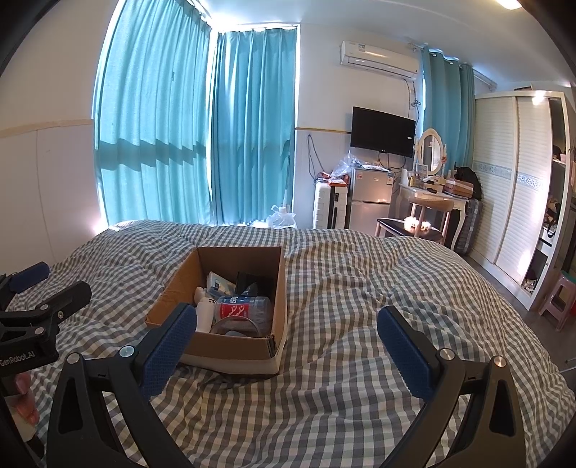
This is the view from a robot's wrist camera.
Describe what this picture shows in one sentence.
Black gripper fingers with blue pads reach over a bed where an open box holds a few items, in a bedroom with turquoise curtains, a television, a dressing table and a white wardrobe.
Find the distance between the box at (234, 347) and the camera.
0.24 m.
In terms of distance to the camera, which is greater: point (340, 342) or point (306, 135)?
Point (306, 135).
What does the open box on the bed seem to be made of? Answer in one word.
Cardboard
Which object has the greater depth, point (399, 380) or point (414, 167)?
Point (414, 167).
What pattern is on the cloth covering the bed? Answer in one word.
Checkered
